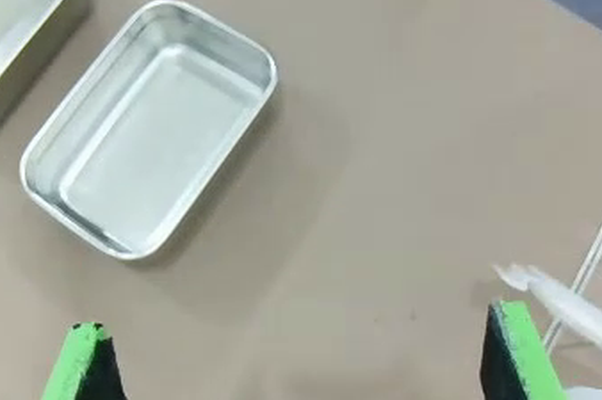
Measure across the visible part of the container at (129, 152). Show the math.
Physical span ≈ 12.5 cm
Opposite edges: (82, 77), (214, 173)
Span in pixels = √((214 − 82)² + (173 − 77)²) = 163 px
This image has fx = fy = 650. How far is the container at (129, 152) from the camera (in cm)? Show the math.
Depth = focal length × physical span ÷ span in pixels = 650 × 12.5 ÷ 163 = 49.8 cm
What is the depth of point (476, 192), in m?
0.480
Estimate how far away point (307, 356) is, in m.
0.447
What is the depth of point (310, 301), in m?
0.460
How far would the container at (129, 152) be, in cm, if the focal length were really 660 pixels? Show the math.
Depth = focal length × physical span ÷ span in pixels = 660 × 12.5 ÷ 163 = 50.6 cm
